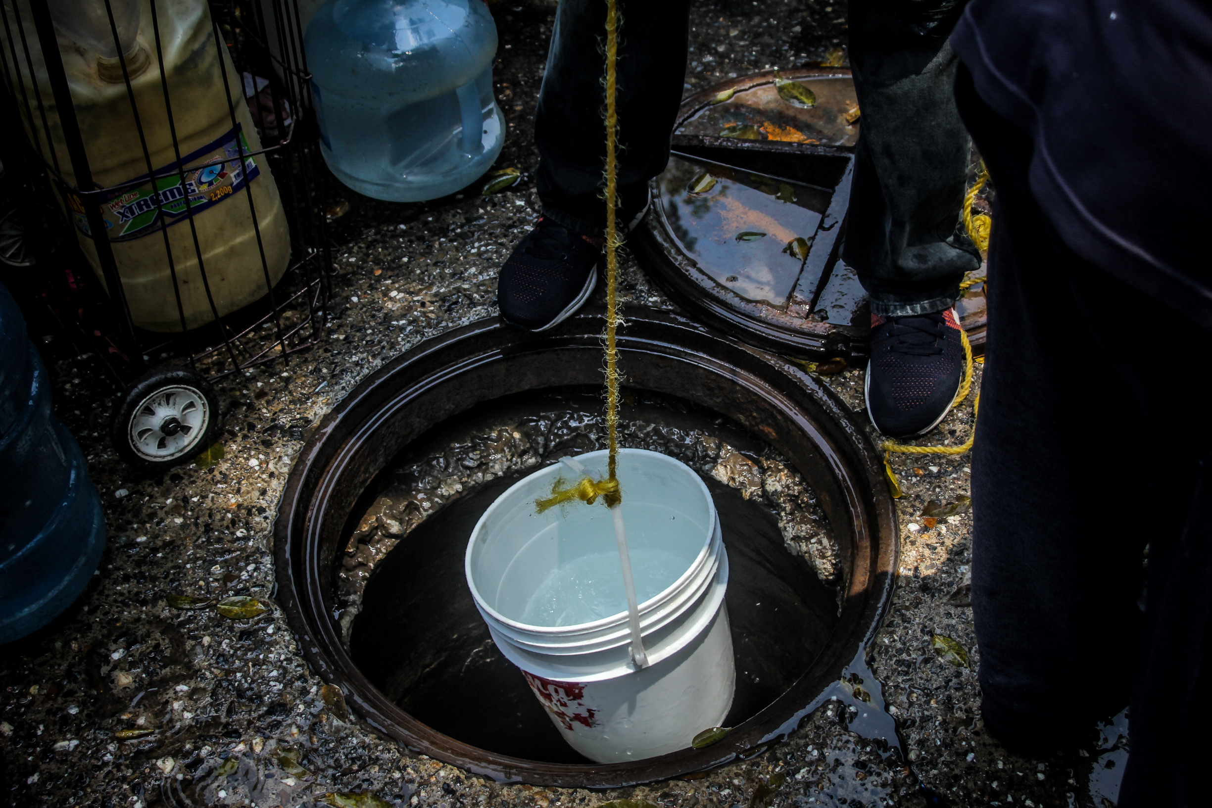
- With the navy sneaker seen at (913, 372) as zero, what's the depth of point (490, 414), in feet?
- About 0.7 ft.
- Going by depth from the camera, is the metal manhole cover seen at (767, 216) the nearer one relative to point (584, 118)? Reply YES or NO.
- NO.
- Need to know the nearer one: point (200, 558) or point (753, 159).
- Point (200, 558).
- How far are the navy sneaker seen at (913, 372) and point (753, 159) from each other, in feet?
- About 1.5 ft.
